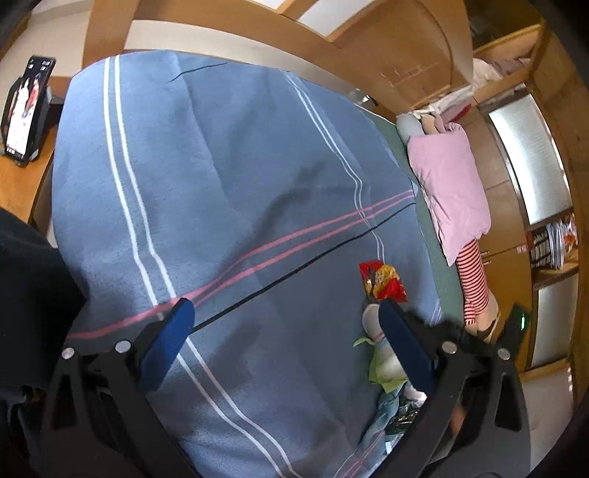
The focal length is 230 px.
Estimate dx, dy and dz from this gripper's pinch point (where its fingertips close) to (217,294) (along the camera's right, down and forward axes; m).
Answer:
(-0.054, 0.010, 0.039)

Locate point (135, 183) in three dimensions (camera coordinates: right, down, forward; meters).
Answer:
(-0.117, -0.042, 0.145)

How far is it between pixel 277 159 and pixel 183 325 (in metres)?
0.21

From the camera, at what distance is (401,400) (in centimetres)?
25.7

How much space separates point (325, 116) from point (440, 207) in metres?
0.56

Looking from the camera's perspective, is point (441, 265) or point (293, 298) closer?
point (293, 298)

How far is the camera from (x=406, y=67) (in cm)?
45.3

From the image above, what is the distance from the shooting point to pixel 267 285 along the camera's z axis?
20.1cm

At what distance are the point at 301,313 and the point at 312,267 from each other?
0.172ft

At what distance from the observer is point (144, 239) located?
5.51 inches

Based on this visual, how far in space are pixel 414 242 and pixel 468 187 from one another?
20.42 inches

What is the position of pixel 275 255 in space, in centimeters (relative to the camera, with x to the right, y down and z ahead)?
(-0.9, 1.8, 21.7)

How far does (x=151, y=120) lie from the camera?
0.540 ft

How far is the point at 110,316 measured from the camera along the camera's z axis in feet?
0.36

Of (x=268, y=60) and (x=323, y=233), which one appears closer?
(x=323, y=233)

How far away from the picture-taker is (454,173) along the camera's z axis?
2.162 ft

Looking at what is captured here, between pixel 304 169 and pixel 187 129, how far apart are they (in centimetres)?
14.9

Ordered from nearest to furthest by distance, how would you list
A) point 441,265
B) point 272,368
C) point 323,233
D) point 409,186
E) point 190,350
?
point 190,350
point 272,368
point 323,233
point 409,186
point 441,265

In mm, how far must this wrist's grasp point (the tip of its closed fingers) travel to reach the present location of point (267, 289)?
72

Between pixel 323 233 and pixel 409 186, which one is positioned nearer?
pixel 323 233

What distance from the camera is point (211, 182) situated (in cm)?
19.0

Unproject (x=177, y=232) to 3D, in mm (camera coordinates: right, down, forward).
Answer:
(-82, -4, 159)

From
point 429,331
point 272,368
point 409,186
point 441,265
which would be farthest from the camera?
point 441,265

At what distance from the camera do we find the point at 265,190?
0.23 meters

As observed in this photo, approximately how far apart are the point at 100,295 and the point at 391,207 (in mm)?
483

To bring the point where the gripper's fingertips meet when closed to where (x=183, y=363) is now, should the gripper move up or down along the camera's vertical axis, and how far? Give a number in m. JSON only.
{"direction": "down", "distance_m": 0.058}

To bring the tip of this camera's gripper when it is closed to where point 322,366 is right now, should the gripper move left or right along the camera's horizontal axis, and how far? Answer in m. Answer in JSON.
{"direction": "right", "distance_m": 0.039}
